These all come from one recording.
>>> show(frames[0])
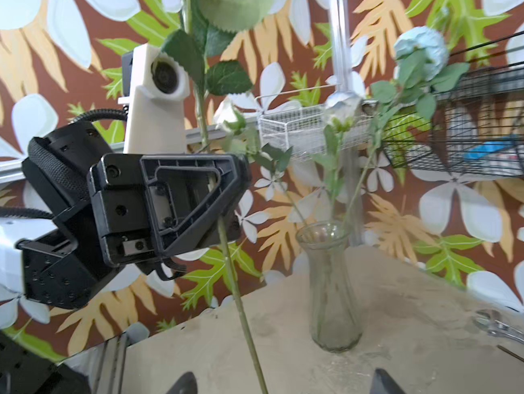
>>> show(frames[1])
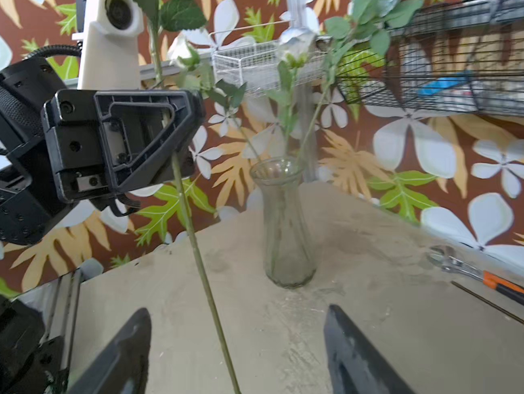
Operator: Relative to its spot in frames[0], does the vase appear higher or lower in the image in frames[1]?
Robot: higher
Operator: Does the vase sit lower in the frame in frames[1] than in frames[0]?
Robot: no
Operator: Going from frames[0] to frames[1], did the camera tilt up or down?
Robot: down
